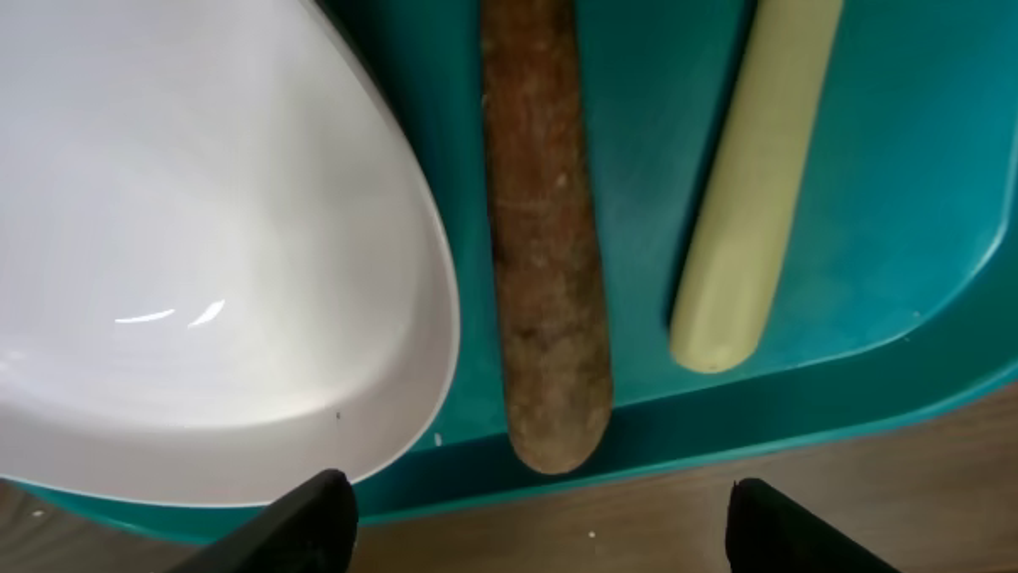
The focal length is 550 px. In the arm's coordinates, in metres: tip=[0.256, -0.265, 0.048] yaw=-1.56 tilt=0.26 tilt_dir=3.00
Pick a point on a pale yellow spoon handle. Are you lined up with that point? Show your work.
Pale yellow spoon handle: pixel (753, 186)
Spot straight below the gripper: (543, 381)
Gap right in the picture ≈ 0.039 m
Gap up in the picture ≈ 0.037 m
Picture right, in the arm's axes = (cos(yaw), sin(yaw)) = (cos(-1.56), sin(-1.56)) = (0.011, -1.000)
Picture up, in the arm's axes = (-sin(yaw), cos(yaw)) = (1.000, 0.011)
Move = gap right × picture right + gap up × picture up = 0.039 × (0.011, -1.000) + 0.037 × (1.000, 0.011) = (0.037, -0.039) m
Target = tip + move = (0.256, -0.265) + (0.037, -0.039) = (0.293, -0.304) m
Length of the move = √(0.037² + (-0.039)²) = 0.054 m
Lined up (within 0.02 m)? 0.054 ≥ 0.02, so no
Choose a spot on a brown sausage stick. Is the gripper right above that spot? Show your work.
Brown sausage stick: pixel (550, 293)
Spot straight below the gripper: (543, 381)
Gap right in the picture ≈ 0.001 m
Gap up in the picture ≈ 0.022 m
Picture right, in the arm's axes = (cos(yaw), sin(yaw)) = (cos(-1.56), sin(-1.56)) = (0.011, -1.000)
Picture up, in the arm's axes = (-sin(yaw), cos(yaw)) = (1.000, 0.011)
Move = gap right × picture right + gap up × picture up = 0.001 × (0.011, -1.000) + 0.022 × (1.000, 0.011) = (0.022, -0.001) m
Target = tip + move = (0.256, -0.265) + (0.022, -0.001) = (0.278, -0.266) m
Length of the move = √(0.022² + (-0.001)²) = 0.022 m
Lined up (within 0.02 m)? 0.022 ≥ 0.02, so no
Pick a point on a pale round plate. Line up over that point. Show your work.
Pale round plate: pixel (230, 296)
Spot straight below the gripper: (543, 381)
Gap right in the picture ≈ -0.077 m
Gap up in the picture ≈ 0.001 m
Picture right, in the arm's axes = (cos(yaw), sin(yaw)) = (cos(-1.56), sin(-1.56)) = (0.011, -1.000)
Picture up, in the arm's axes = (-sin(yaw), cos(yaw)) = (1.000, 0.011)
Move = gap right × picture right + gap up × picture up = -0.077 × (0.011, -1.000) + 0.001 × (1.000, 0.011) = (0.000, 0.077) m
Target = tip + move = (0.256, -0.265) + (0.000, 0.077) = (0.256, -0.188) m
Length of the move = √(0.000² + 0.077²) = 0.077 m
Lined up before the move (within 0.02 m)? 0.077 ≥ 0.02, so no
